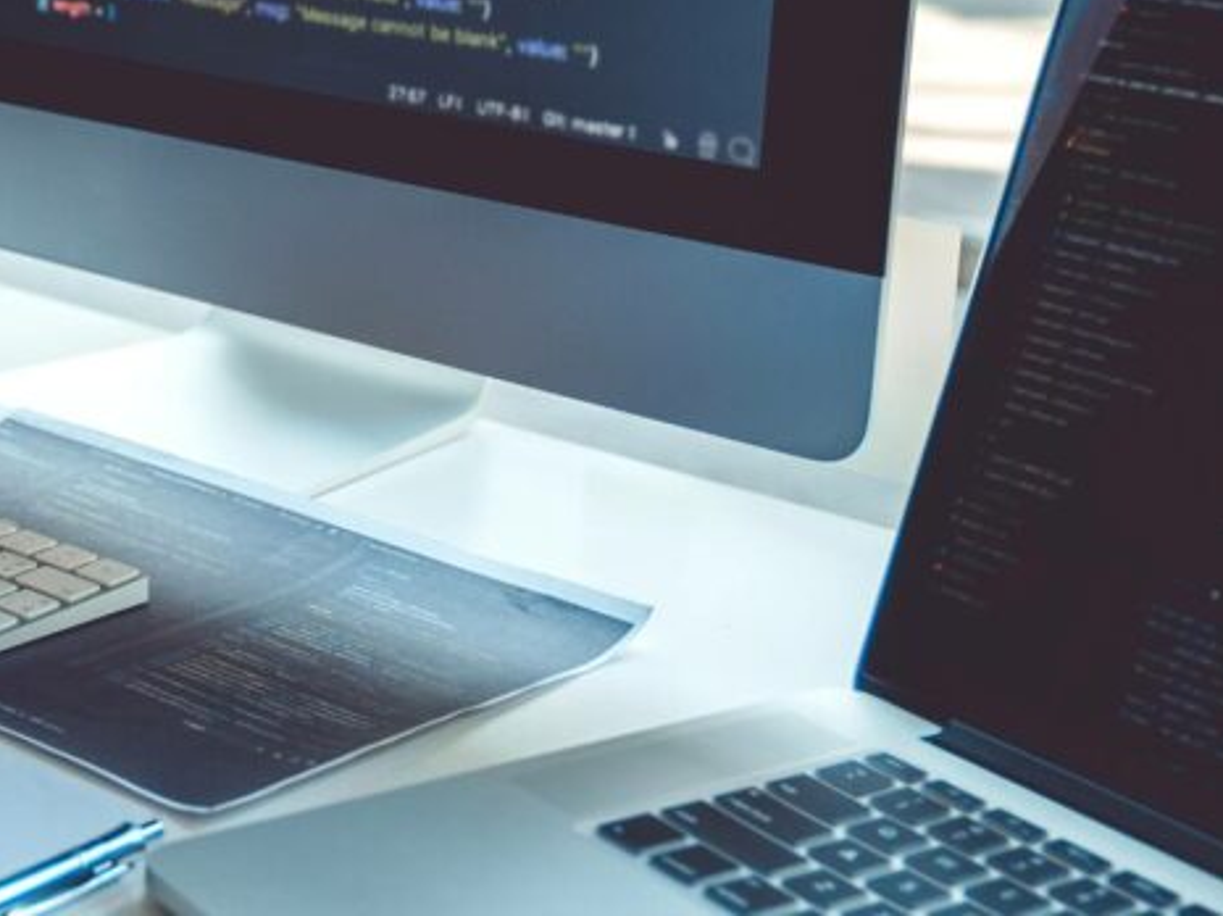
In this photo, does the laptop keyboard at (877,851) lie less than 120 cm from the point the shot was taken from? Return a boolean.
true

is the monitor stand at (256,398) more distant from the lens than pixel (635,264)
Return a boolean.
true

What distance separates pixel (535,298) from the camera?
It's about 116.6 cm away.

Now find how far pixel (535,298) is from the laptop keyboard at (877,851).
Best guess: 26.6 cm.

